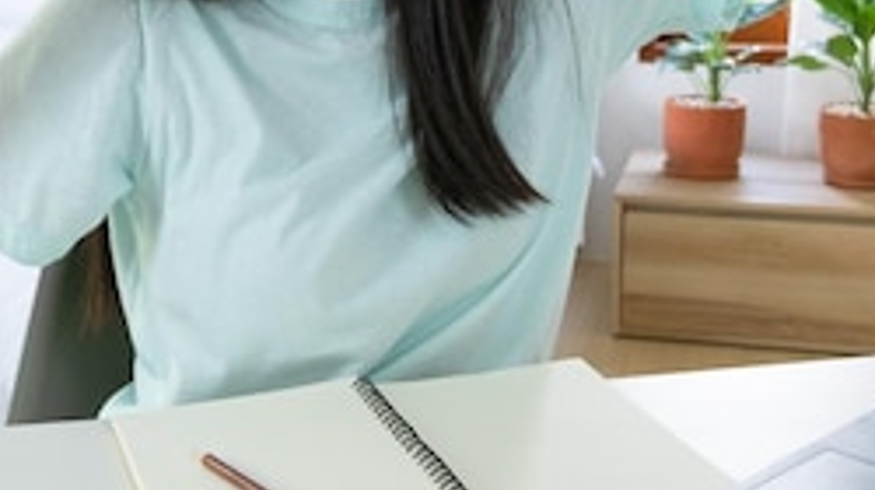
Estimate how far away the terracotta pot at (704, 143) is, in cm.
325.2
